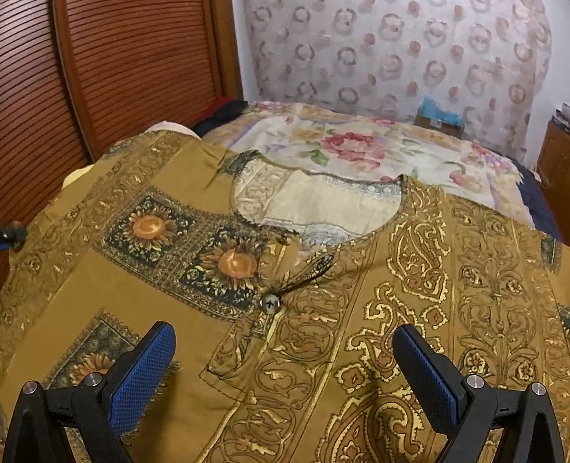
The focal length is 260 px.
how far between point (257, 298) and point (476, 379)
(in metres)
0.130 m
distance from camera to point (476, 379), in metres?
0.058 m
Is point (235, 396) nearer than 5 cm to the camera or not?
Nope
